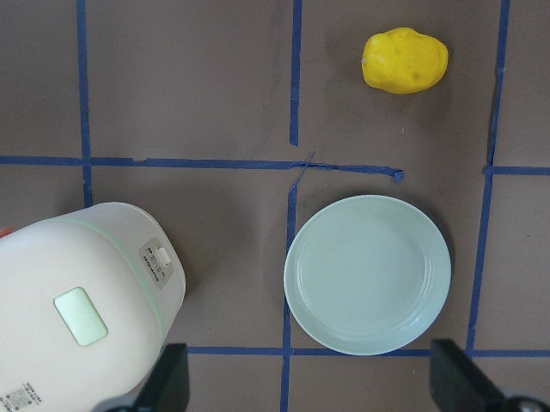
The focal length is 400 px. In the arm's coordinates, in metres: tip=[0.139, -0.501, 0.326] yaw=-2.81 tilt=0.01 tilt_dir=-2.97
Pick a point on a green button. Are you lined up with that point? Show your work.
Green button: pixel (81, 317)
Going straight down, the gripper lands at: (285, 228)
Gap right in the picture ≈ -0.164 m
Gap up in the picture ≈ -0.039 m
Picture right, in the arm's axes = (cos(yaw), sin(yaw)) = (cos(-2.81), sin(-2.81)) = (-0.946, -0.326)
Picture up, in the arm's axes = (-sin(yaw), cos(yaw)) = (0.326, -0.946)
Move = gap right * picture right + gap up * picture up = -0.164 * (-0.946, -0.326) + (-0.039) * (0.326, -0.946) = (0.142, 0.090) m
Goal = tip + move = (0.139, -0.501) + (0.142, 0.090) = (0.281, -0.411) m
Distance to move = sqrt(0.142^2 + 0.090^2) = 0.168 m
Lined up (within 0.02 m)? 0.168 >= 0.02, so no
